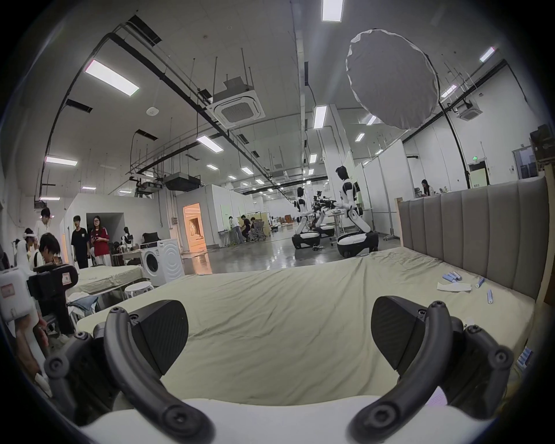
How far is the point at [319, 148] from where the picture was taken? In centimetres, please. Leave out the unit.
715.3
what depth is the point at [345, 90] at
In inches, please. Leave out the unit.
179.7
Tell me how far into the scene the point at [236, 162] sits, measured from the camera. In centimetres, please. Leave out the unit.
835.7
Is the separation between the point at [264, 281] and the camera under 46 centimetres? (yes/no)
No
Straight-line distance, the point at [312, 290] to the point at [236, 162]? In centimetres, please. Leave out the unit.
872.3
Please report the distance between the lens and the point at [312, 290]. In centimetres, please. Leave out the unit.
74.2
